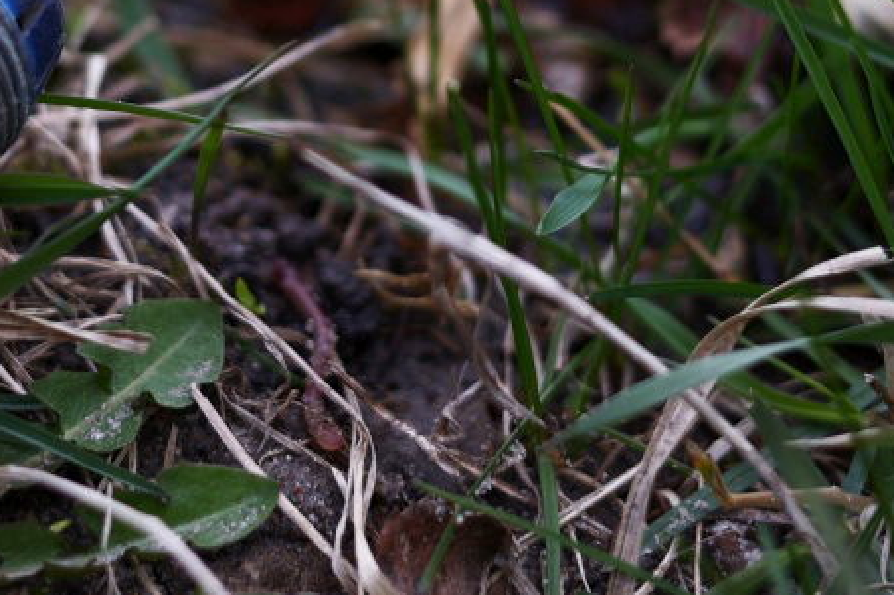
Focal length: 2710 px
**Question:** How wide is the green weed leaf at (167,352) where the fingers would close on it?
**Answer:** 0.009 m wide.

